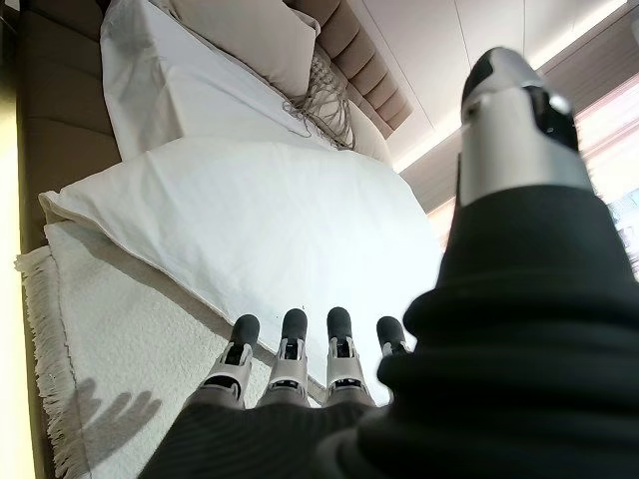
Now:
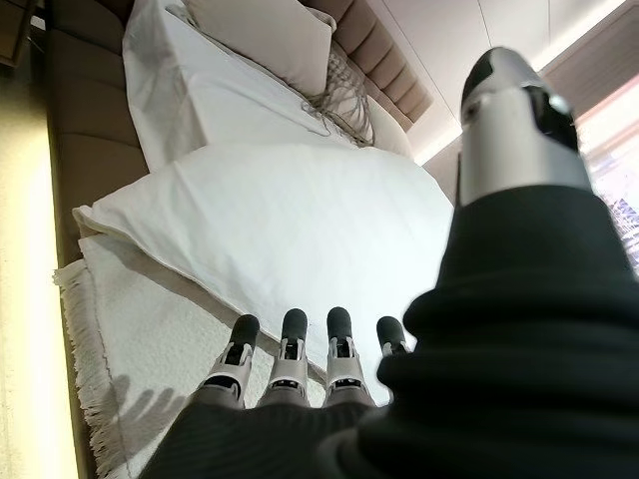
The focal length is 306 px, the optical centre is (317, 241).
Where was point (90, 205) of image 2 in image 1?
[57, 190]
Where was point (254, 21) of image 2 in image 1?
[237, 18]
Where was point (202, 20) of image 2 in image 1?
[184, 13]
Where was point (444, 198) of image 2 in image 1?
[419, 206]
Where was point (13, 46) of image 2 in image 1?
out of view
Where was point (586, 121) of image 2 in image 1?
hidden
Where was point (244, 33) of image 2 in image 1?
[227, 29]
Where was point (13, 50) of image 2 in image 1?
out of view
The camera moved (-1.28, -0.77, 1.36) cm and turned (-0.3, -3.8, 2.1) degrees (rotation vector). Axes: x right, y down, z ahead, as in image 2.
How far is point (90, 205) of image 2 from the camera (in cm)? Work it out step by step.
In image 1: (57, 190)
Lens distortion: small
With the camera's turn undone = (57, 190) rotated by (0.3, 3.8, -2.1) degrees = (88, 200)
Parallax in y = 200 - 205 = -5 px, too small to triangulate
Estimated depth ~ 54.2 cm
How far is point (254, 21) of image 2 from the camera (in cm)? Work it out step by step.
In image 1: (237, 18)
Lens distortion: small
With the camera's turn undone = (237, 18) rotated by (0.3, 3.8, -2.1) degrees = (250, 22)
Parallax in x = 250 - 254 = -4 px, too small to triangulate
Estimated depth ~ 98.4 cm
